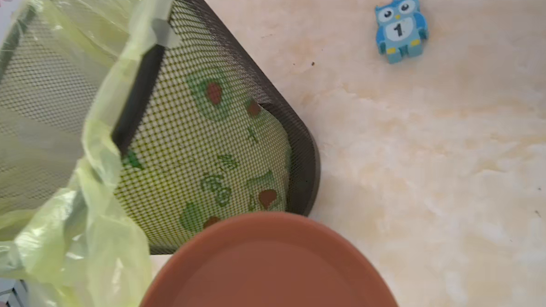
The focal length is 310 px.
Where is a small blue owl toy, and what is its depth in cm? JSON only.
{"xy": [400, 19], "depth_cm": 35.5}
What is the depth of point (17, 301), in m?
0.658
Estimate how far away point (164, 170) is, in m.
0.182
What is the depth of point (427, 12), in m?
0.360
